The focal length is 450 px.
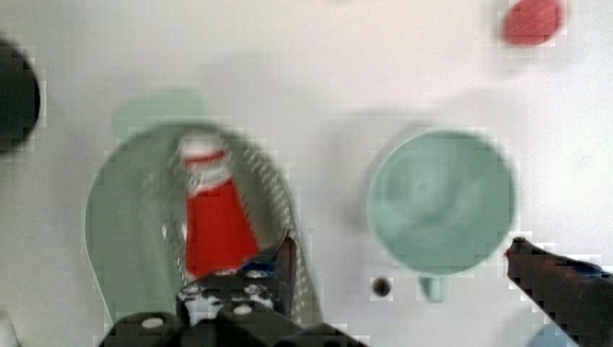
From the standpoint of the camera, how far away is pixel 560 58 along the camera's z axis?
0.436m

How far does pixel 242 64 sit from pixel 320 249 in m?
0.194

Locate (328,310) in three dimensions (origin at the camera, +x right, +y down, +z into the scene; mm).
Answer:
(15, 136, 425)

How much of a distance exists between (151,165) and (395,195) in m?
0.230

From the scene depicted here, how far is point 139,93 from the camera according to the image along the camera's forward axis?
0.429m

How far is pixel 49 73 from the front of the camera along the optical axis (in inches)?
16.85

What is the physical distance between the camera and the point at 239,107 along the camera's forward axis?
0.433 meters

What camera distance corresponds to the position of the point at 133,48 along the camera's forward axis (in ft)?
1.414

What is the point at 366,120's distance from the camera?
433mm

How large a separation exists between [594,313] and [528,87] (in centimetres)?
35.7

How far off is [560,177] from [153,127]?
39.0 cm

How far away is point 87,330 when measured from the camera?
42.3 centimetres

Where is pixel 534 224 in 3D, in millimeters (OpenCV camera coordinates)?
(211, 55, 427)

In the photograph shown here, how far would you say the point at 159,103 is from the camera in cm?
42.9

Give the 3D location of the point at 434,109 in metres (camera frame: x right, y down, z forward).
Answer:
(0.118, -0.056, 0.433)

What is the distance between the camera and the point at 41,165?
1.400 ft

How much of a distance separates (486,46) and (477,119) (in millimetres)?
71
